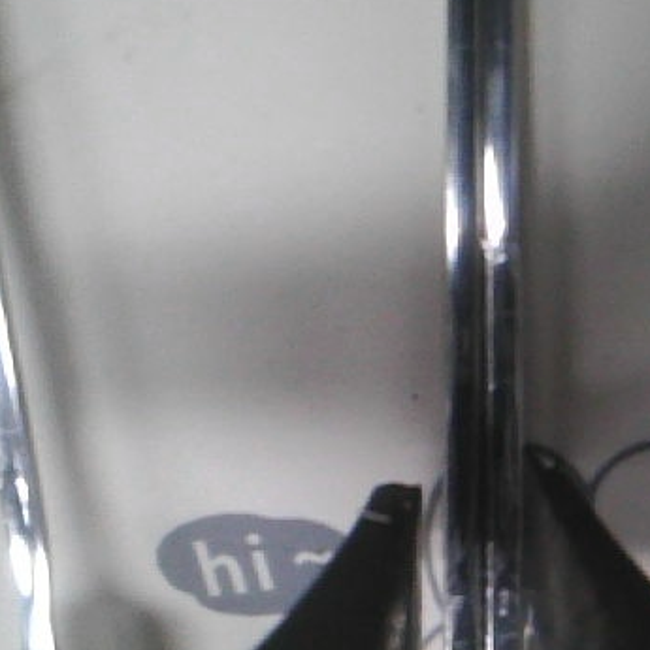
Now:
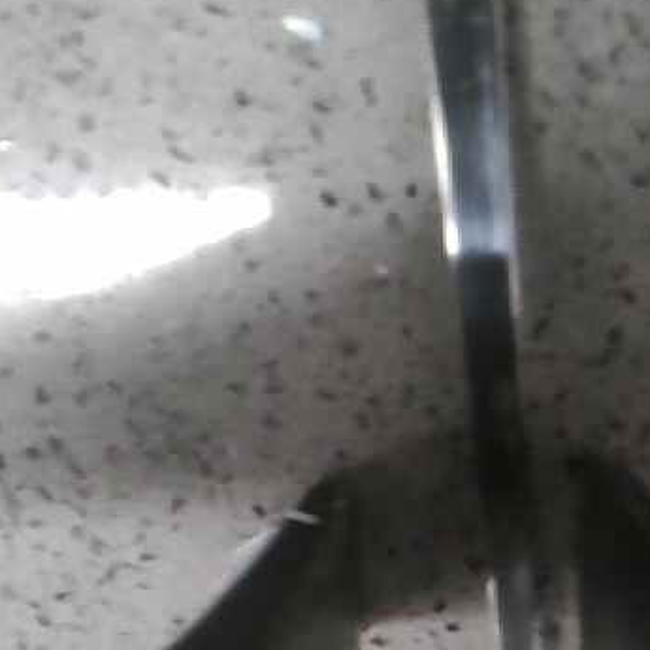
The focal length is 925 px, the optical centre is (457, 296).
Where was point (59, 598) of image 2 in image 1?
out of view
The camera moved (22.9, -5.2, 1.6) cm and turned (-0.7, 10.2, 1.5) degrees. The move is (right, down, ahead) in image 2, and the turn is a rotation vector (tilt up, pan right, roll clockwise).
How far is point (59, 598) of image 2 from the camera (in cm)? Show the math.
Same point in image 1: out of view, so can't triangulate
Depth by eye ~ 12.5 cm
